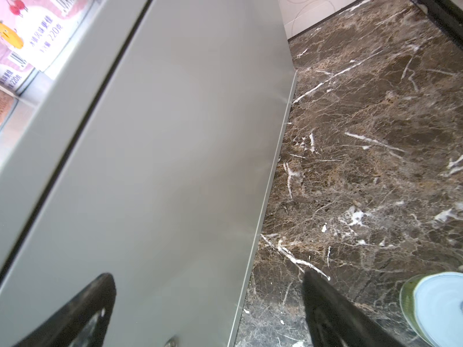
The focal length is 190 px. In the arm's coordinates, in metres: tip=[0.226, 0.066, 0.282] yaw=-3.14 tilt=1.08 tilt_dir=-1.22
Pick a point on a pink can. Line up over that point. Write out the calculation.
Pink can: at (35, 25)
Where the gripper would land: (303, 285)
Error right in the image ≈ -0.079 m
Error up in the image ≈ 0.145 m
Image right, in the arm's axes = (cos(yaw), sin(yaw)) = (cos(-3.14), sin(-3.14)) = (-1.000, -0.002)
Image up, in the arm's axes = (-sin(yaw), cos(yaw)) = (0.002, -1.000)
Move = error right * image right + error up * image up = -0.079 * (-1.000, -0.002) + 0.145 * (0.002, -1.000) = (0.079, -0.145) m
Goal = tip + move = (0.226, 0.066) + (0.079, -0.145) = (0.305, -0.079) m
Distance to move = sqrt(0.079^2 + (-0.145)^2) = 0.165 m
Already lined up (within 0.02 m)? 0.165 >= 0.02, so no
